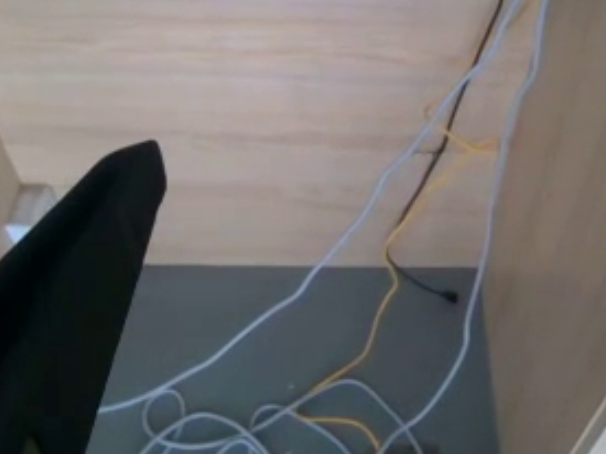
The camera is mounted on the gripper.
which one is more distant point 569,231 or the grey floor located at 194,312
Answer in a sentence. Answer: Of point 569,231 and the grey floor located at 194,312, the one sitting further away is the grey floor located at 194,312.
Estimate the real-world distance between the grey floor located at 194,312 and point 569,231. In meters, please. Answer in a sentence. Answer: A string stretched from the grey floor located at 194,312 to point 569,231 would measure 0.68 m.
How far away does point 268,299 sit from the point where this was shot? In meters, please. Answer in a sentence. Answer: In camera coordinates, point 268,299 has a depth of 1.24 m.
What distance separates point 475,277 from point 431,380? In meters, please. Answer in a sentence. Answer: The real-world distance between point 475,277 and point 431,380 is approximately 0.20 m.
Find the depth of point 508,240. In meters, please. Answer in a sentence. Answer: Along the camera's viewing axis, point 508,240 is 1.02 m out.
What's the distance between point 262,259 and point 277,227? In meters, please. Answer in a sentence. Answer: distance from point 262,259 to point 277,227 is roughly 0.10 m
